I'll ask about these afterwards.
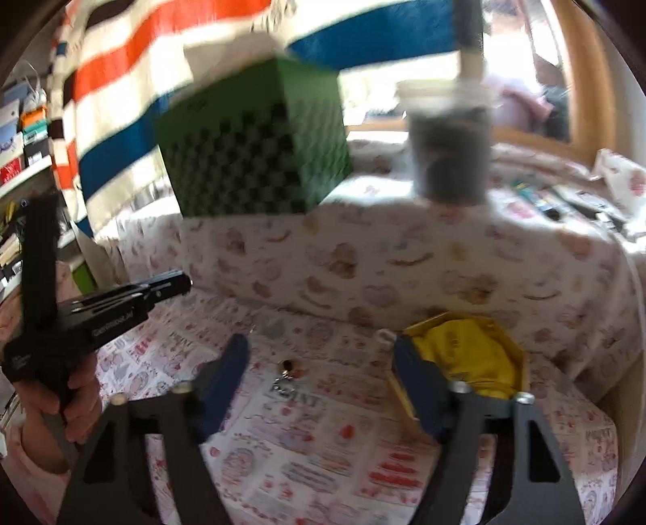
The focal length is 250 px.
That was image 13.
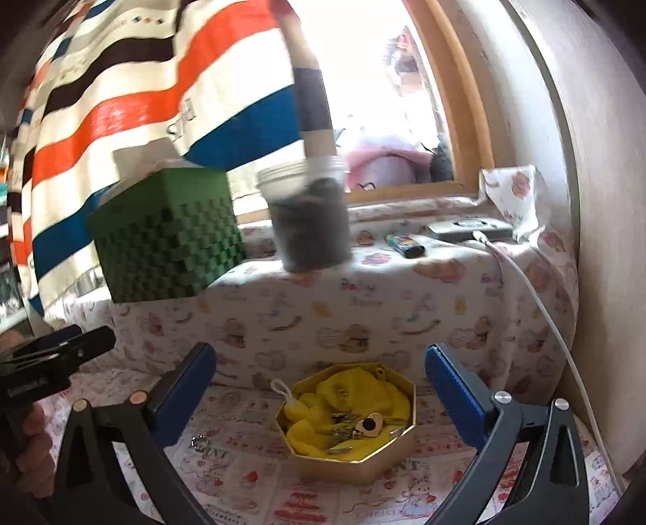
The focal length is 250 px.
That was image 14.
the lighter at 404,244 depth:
23.5 cm
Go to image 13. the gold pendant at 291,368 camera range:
24.1 cm
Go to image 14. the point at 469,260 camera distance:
19.4 cm
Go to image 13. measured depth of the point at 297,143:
16.6 cm
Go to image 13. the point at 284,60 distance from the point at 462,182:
16.6 cm
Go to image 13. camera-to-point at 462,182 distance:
16.6 cm
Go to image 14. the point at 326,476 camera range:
14.6 cm
